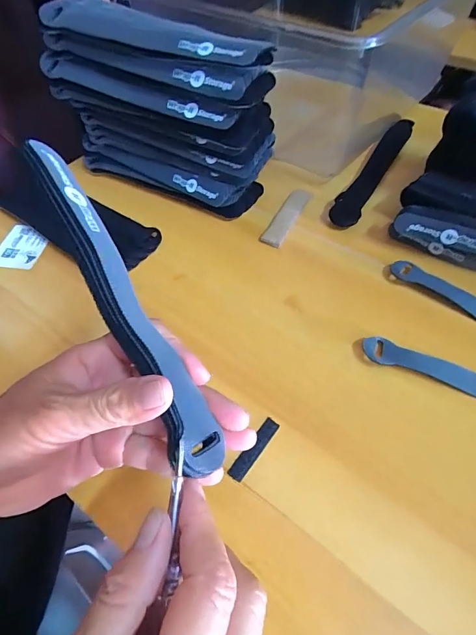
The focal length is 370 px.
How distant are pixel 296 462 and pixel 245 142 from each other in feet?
0.883

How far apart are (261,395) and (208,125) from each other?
9.07 inches

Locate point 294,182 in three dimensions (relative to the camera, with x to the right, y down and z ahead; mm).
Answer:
(62, -150, 410)

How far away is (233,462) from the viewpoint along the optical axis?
0.247m

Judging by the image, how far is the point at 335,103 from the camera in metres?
0.488

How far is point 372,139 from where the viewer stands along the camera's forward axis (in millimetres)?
437

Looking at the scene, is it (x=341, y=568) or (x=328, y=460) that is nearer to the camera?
(x=341, y=568)

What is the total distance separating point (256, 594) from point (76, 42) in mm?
422

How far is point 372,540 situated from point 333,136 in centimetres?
42.7

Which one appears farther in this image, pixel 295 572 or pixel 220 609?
pixel 295 572

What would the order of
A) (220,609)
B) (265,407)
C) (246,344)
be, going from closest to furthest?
1. (220,609)
2. (265,407)
3. (246,344)

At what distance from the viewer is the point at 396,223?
332 millimetres

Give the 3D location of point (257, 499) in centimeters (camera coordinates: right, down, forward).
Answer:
(1.2, 11.5, 23.3)

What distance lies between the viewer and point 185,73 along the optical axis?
1.026 ft

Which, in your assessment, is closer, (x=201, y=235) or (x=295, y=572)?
(x=295, y=572)

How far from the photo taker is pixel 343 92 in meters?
0.490

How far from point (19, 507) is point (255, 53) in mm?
340

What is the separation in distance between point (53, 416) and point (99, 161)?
362 mm

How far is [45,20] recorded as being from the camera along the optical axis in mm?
327

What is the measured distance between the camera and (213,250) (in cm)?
36.0

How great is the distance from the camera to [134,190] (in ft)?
1.404

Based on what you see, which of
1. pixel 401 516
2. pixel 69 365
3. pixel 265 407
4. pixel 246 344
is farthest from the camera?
pixel 246 344

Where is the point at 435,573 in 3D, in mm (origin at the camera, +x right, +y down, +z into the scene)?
(112, 145, 209)
